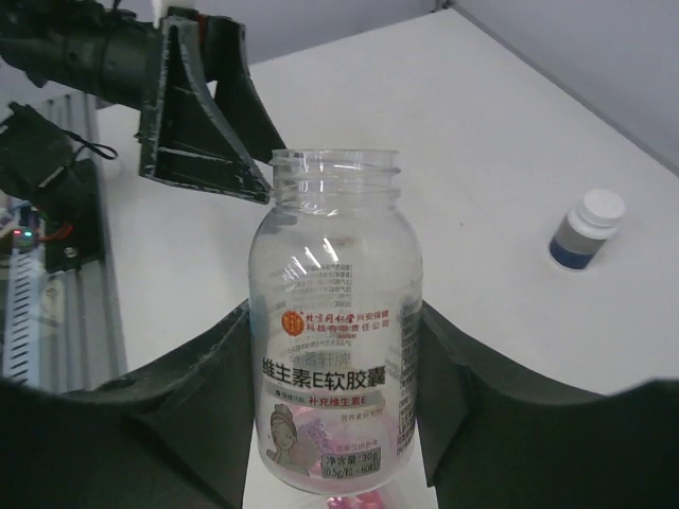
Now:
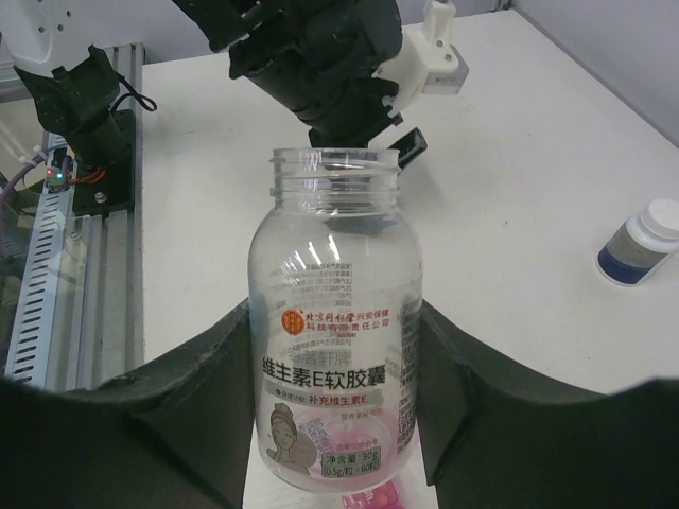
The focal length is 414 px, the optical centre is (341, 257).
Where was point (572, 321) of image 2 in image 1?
[529, 313]
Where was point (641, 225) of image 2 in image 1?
[580, 216]
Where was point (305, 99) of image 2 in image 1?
moved
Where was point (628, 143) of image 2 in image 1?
[569, 131]
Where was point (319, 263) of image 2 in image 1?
moved
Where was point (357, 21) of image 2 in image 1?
moved
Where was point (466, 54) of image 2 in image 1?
[410, 60]
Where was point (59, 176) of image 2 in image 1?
[28, 234]
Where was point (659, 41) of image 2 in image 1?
[585, 31]
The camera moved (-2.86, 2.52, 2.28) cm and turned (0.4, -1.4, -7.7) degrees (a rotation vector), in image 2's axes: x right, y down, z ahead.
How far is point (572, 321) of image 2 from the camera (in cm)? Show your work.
In image 1: (529, 313)
Lens distortion: small
Without the rotation = (529, 313) rotated by (-0.4, 1.4, 7.7) degrees = (532, 342)
Disparity in x = 532 - 572 = -40 px
Pixels from centre = 532 - 341 = 191 px
Depth = (focal length · move right - pixels from centre · move ahead) / disparity = (414 · (-2.86) - 191 · 2.28) / (-40) = (-1184.04 - 435.48) / (-40) = -1619.52 / (-40) = 40.5 cm
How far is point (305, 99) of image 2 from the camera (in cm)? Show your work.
In image 1: it moved, so can't triangulate
Estimated depth ≈ 32.1 cm
